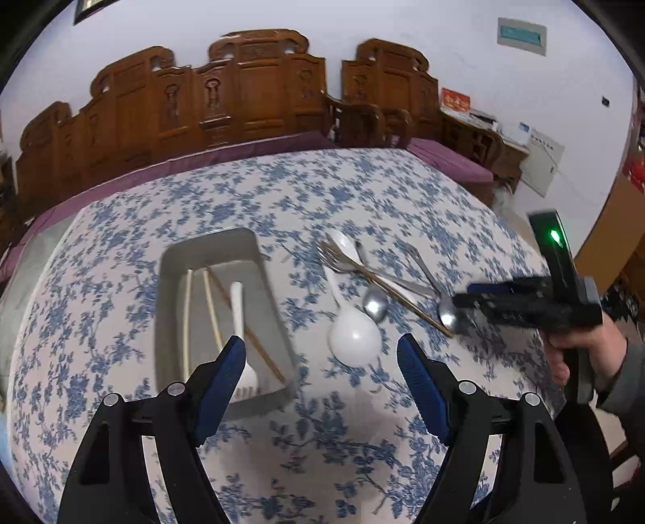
(1) Of the surface at (458, 132) and the surface at (390, 443), which lies nearer to the camera? Answer in JSON.
Solution: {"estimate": "surface at (390, 443)"}
(2) Range to the surface at (509, 321) in centimetres? Answer in JSON.
Solution: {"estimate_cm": 18}
(3) So how far away from us is the surface at (479, 336) in this picture in centimetres? Answer in JSON.
Solution: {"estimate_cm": 26}
(4) Farther one, the surface at (442, 451) or the surface at (111, 238)? Answer in JSON.
Solution: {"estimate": "surface at (111, 238)"}
(5) In the actual world, the surface at (413, 182) is how far from the surface at (479, 336) in centimetres? Answer in JSON.
Solution: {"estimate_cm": 42}
(6) In three-dimensional space, how far apart are the surface at (458, 132) and the surface at (390, 443) in centimetres? Answer in JSON.
Solution: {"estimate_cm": 165}
(7) Would you say the surface at (413, 182) lies more than 20 centimeters from where the camera is? Answer in JSON.
Solution: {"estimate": true}
